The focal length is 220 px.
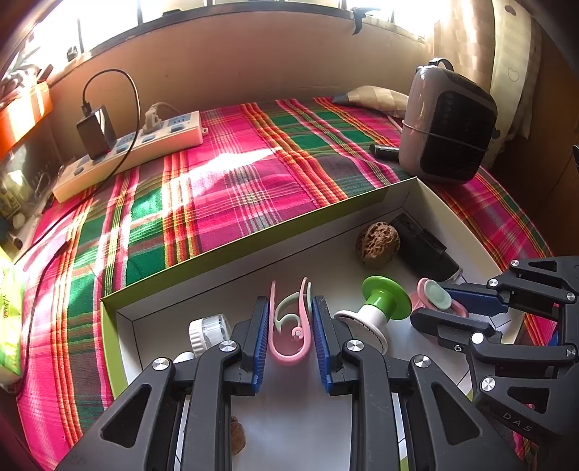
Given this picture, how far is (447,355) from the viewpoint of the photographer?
10.7cm

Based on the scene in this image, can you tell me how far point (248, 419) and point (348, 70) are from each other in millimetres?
586

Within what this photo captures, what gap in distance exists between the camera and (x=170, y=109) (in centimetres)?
32.5

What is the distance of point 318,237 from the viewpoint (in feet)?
0.488

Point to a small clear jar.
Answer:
[210, 332]

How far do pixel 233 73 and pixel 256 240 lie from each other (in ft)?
1.321

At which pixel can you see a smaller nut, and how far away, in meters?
(237, 435), 0.071 meters

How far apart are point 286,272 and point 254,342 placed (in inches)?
2.60

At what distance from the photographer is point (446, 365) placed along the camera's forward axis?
0.337ft

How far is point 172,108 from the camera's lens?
0.324 metres

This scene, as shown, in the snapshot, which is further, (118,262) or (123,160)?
(123,160)

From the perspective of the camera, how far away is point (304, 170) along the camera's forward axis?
8.31 inches

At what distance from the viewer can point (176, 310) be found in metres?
0.122

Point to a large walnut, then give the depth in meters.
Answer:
[378, 245], 0.127 meters

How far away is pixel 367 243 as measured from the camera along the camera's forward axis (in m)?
0.133

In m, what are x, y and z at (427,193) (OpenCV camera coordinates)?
(0.110, -0.042, 0.150)

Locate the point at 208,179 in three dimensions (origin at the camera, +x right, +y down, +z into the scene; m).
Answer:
(-0.077, -0.064, 0.197)

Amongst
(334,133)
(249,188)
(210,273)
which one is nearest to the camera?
(210,273)

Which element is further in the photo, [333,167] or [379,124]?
[379,124]

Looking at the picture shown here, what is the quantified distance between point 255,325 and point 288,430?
0.207ft
